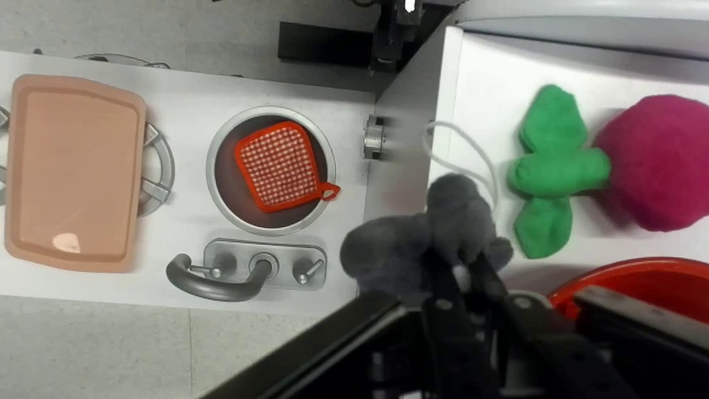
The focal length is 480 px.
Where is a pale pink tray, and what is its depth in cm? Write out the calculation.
Position in the image: (75, 173)
Edges: (67, 269), (82, 79)
Apparent span = √((82 − 67)² + (269 − 79)²) = 191 px
Real span ≈ 22.7 cm
Distance from the camera = focal length × real span ÷ apparent span = 480 × 22.7 ÷ 191 = 57.0 cm
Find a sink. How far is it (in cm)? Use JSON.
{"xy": [227, 193], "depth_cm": 62.1}
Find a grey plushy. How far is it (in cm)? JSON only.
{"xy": [385, 252], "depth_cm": 16.2}
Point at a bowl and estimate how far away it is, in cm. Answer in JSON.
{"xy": [683, 277], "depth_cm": 21.3}
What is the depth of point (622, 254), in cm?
25.9
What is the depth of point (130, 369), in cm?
112.1
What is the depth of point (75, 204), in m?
0.579
